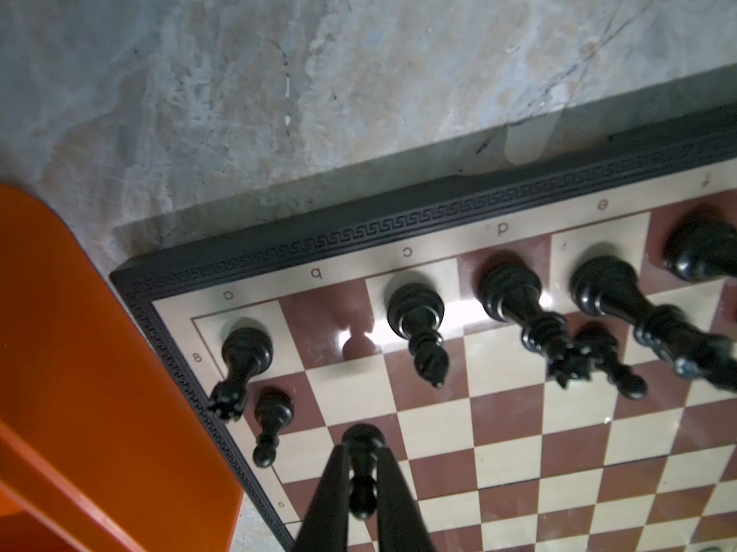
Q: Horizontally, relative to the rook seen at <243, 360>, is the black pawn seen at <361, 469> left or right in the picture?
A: right
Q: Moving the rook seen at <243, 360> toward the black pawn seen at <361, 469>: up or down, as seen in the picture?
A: down
